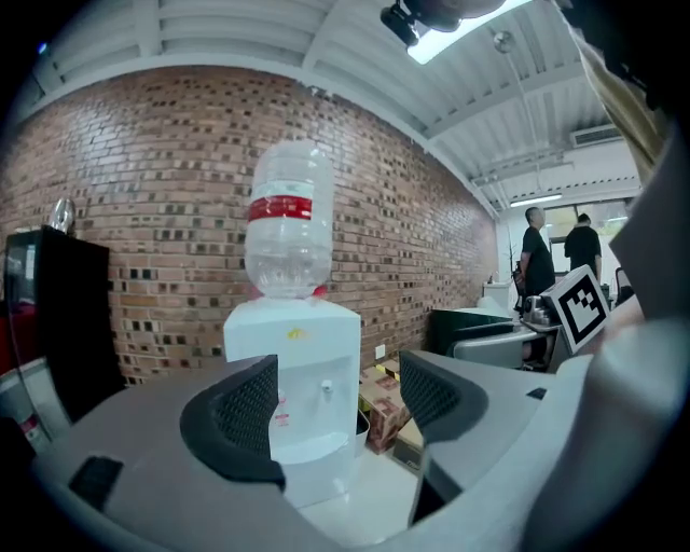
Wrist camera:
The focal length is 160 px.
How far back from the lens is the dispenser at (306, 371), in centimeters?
It's about 33 cm away.
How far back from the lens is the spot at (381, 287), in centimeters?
It's about 112 cm away.
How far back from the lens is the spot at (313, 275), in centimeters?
It's about 40 cm away.
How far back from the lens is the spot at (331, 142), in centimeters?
It's about 93 cm away.
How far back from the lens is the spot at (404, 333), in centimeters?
It's about 126 cm away.
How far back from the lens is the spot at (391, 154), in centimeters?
It's about 124 cm away.
